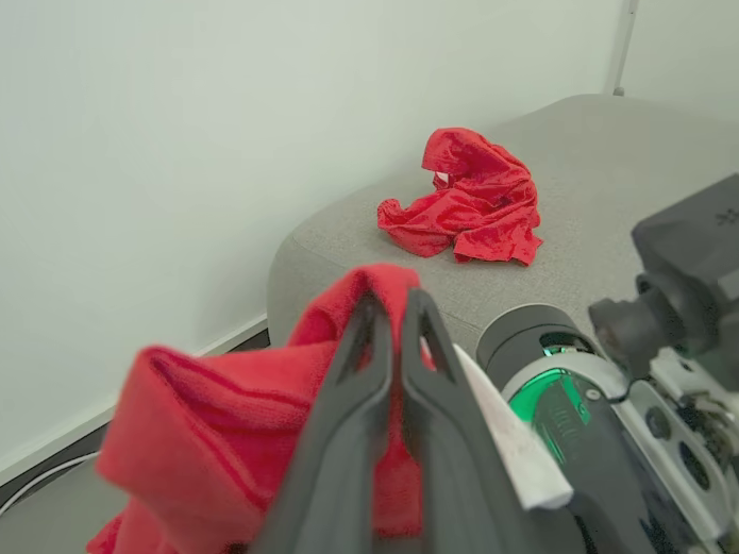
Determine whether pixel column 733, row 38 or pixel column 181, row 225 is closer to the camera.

pixel column 181, row 225

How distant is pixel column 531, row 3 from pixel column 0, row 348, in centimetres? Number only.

121.4

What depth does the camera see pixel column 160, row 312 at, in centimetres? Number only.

72.1

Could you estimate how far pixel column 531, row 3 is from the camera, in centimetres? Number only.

118.1

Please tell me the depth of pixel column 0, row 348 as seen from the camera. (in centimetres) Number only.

57.1

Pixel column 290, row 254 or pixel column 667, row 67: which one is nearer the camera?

pixel column 290, row 254

